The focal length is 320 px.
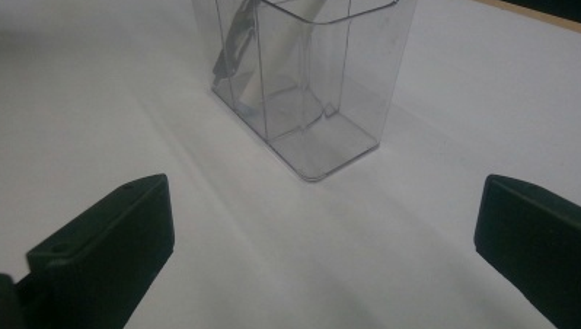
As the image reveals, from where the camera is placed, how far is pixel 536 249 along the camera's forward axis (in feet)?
0.221

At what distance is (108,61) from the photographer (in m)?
0.275

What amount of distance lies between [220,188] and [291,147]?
0.147 feet

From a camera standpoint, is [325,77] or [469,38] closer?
[325,77]

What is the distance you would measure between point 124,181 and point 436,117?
20.4 cm

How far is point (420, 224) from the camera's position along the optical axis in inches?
6.22

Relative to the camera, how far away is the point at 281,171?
18.3cm

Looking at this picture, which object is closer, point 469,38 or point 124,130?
point 124,130

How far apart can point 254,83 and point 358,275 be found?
0.112m

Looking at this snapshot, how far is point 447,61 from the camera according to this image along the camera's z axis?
0.278 m

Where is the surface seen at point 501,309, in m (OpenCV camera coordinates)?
(0.086, 0.059, 0.128)

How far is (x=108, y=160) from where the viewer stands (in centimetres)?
18.7

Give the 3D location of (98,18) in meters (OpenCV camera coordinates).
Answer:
(-0.213, -0.163, 0.348)

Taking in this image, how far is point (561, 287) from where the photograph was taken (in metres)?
0.063

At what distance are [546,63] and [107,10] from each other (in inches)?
17.88

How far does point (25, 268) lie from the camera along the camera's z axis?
136 mm

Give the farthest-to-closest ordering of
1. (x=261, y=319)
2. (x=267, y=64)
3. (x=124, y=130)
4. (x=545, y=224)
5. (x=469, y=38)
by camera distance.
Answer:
(x=469, y=38) > (x=124, y=130) > (x=267, y=64) > (x=261, y=319) > (x=545, y=224)

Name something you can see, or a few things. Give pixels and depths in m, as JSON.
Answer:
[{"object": "container", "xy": [331, 77], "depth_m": 0.136}]
